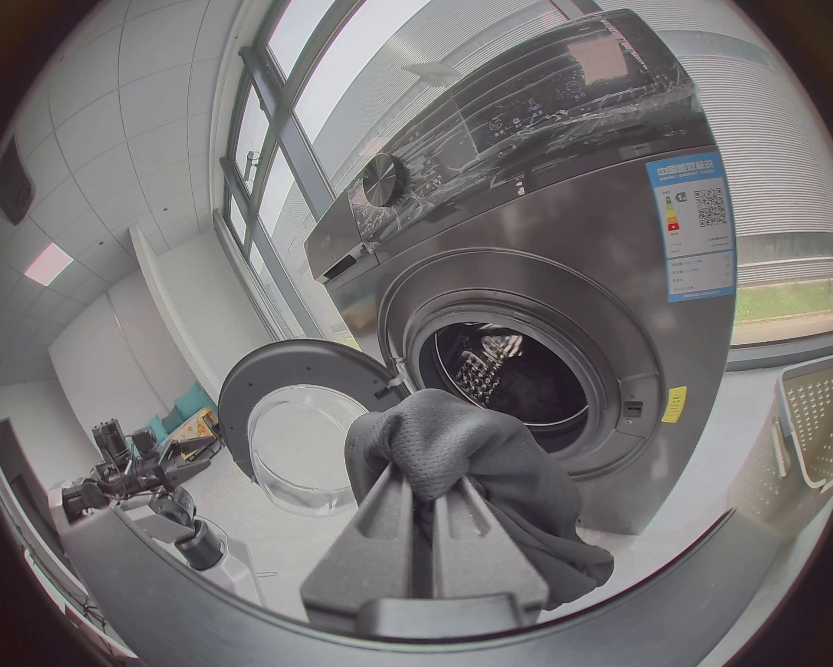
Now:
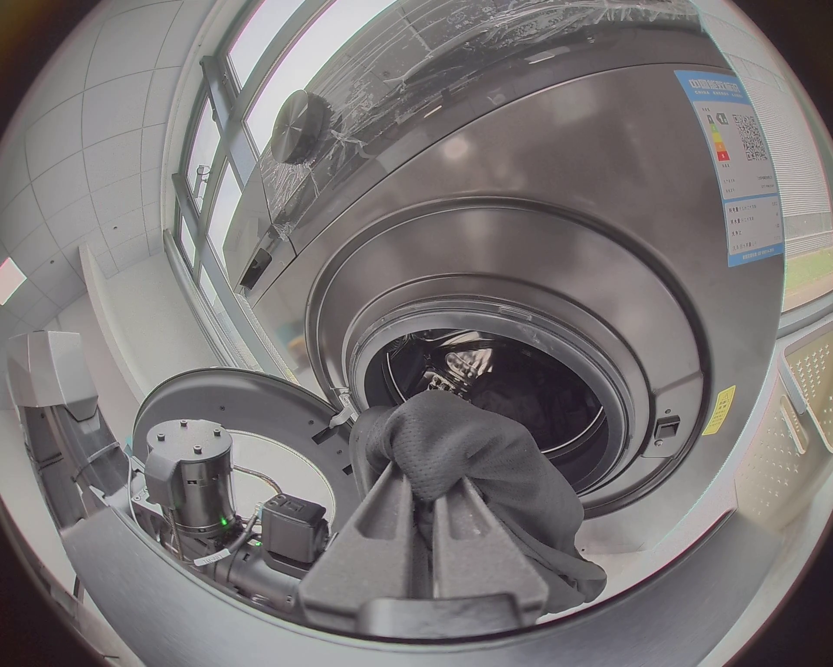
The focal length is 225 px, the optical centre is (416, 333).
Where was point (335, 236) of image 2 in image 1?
[409, 257]
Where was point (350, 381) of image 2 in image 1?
[408, 353]
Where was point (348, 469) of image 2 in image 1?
hidden
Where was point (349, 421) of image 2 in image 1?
[402, 384]
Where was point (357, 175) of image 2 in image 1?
[428, 223]
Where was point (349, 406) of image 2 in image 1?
[404, 372]
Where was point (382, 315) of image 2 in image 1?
[438, 309]
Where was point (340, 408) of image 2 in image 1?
[396, 373]
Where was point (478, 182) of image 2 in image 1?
[504, 240]
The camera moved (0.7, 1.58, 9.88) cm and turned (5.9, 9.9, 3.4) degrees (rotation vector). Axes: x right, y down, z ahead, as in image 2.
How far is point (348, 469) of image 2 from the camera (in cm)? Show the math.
Match in image 1: hidden, so can't triangulate
Depth ≈ 31.6 cm
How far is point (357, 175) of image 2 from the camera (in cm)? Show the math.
Match in image 1: (428, 223)
Lens distortion: too large to triangulate
Depth ≈ 13.0 cm
